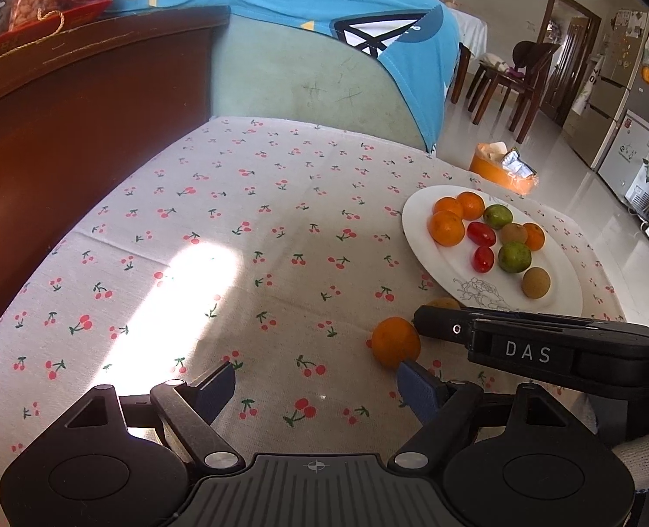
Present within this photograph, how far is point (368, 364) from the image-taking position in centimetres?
19.1

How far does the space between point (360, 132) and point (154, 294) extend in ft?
1.106

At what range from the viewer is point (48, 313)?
0.542 ft

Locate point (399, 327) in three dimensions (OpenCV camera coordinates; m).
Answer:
(0.044, 0.037, 0.185)

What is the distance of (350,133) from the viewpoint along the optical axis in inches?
16.23

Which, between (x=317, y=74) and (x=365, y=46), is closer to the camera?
(x=365, y=46)

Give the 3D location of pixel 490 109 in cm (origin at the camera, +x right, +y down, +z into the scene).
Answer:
(147.6, -139.5, 239.0)

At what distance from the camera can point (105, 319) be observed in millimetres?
176

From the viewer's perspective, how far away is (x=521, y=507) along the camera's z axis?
0.038 m

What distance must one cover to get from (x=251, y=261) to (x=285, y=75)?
11.47 inches

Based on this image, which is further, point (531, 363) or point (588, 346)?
point (531, 363)

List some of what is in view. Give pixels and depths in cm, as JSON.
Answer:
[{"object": "counter", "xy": [238, 230], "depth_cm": 25.4}, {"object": "orange", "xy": [395, 342], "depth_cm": 18.1}]

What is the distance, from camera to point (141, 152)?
0.994ft

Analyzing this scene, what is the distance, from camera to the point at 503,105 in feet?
8.315

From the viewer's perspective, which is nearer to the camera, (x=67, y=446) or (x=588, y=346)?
(x=67, y=446)

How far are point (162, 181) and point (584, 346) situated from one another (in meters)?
0.341

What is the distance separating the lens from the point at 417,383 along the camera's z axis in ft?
0.376

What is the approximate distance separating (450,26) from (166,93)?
1.140 ft
